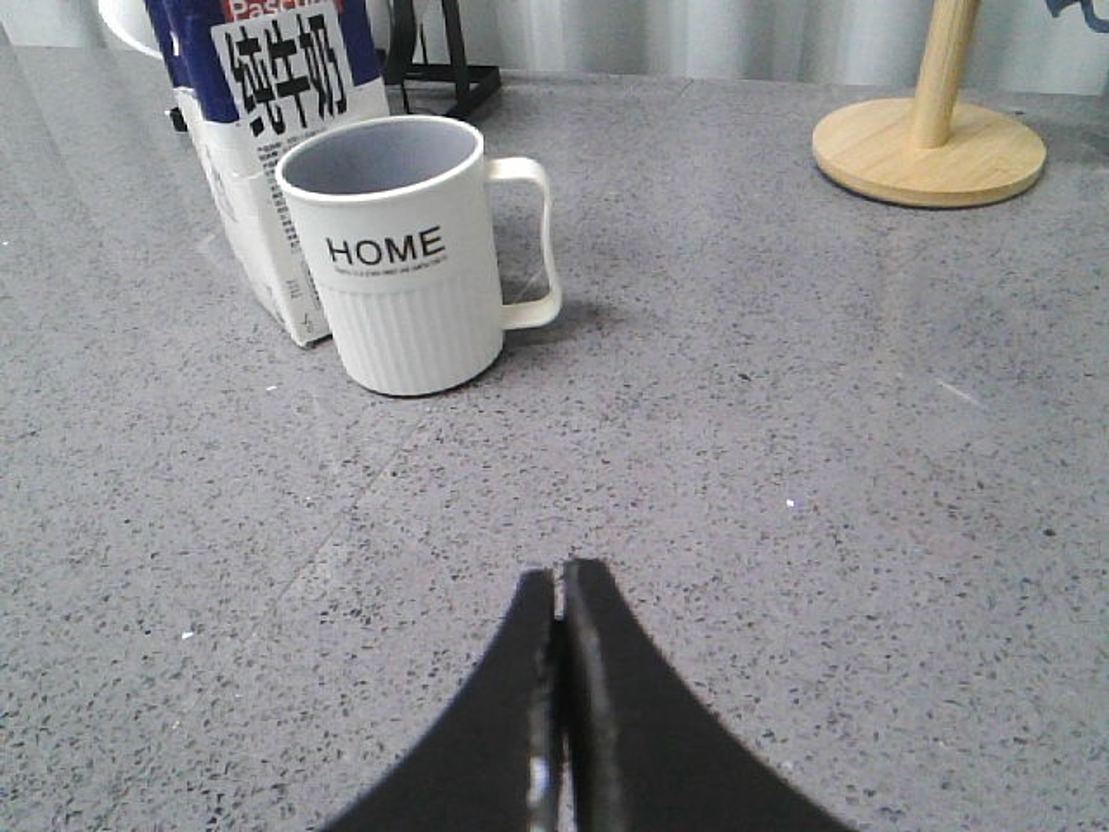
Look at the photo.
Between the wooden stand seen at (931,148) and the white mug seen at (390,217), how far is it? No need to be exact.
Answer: Close to 0.33 metres.
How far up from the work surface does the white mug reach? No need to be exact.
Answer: Its top is 0.10 metres up.
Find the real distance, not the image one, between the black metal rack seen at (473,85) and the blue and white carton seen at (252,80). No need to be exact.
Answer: About 0.34 metres apart.
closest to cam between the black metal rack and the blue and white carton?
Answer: The blue and white carton is closer to the camera.
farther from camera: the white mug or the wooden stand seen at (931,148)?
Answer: That's the wooden stand.
